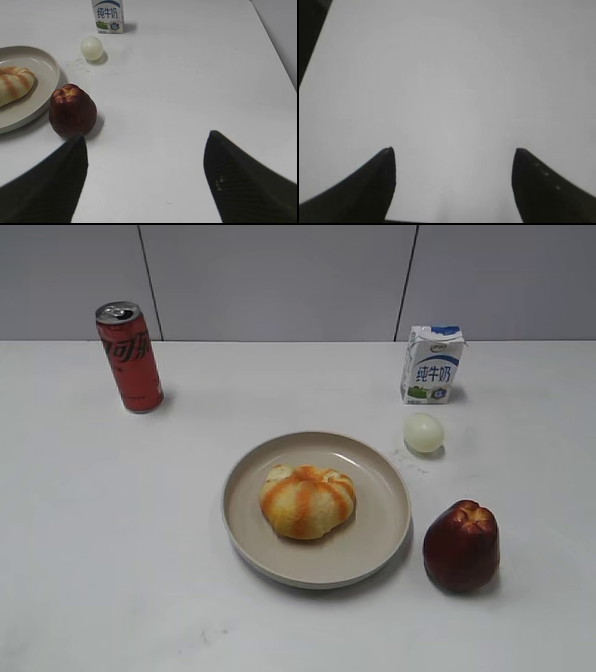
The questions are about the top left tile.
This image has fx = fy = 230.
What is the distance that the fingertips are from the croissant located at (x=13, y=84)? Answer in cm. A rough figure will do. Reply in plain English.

The croissant located at (x=13, y=84) lies roughly 40 cm from the fingertips.

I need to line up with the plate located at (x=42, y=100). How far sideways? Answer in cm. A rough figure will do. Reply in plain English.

To line the gripper up with the plate located at (x=42, y=100), it needs to move 20 cm left.

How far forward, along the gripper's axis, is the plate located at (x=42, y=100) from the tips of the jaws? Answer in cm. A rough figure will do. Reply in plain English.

Counting only the direction the gripper points, the plate located at (x=42, y=100) is ahead of the jaw tips by 31 cm.

